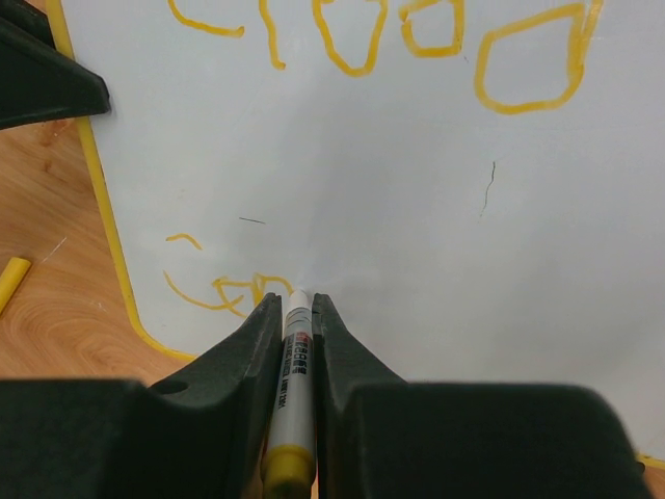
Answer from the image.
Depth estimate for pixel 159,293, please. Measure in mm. ~221 mm
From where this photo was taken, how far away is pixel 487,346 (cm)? ~20.1 cm
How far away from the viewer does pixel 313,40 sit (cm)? ~13.7 cm
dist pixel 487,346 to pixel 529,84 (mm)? ~115 mm
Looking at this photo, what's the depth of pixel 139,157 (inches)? ~6.9 in
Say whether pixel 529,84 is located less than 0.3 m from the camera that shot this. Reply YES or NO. YES
